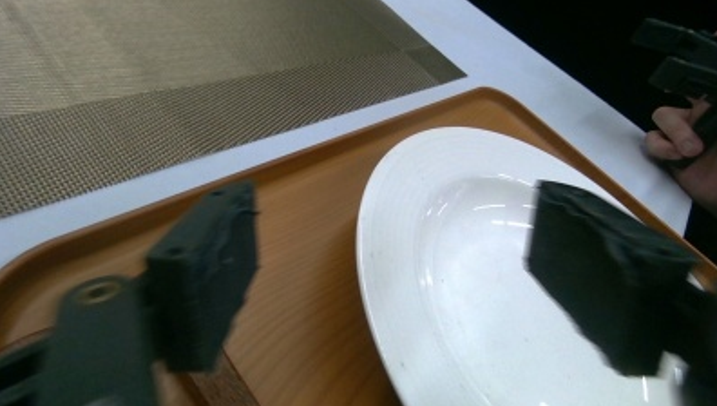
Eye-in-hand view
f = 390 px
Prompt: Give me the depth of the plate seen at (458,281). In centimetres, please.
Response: approximately 19.3 cm

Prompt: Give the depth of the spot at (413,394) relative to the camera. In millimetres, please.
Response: approximately 121 mm

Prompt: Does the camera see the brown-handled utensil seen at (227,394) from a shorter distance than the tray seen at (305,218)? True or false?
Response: true

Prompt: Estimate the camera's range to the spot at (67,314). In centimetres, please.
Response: approximately 5.8 cm

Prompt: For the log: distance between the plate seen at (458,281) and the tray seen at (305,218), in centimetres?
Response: approximately 8.1 cm

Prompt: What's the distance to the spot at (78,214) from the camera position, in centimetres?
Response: approximately 15.3 cm

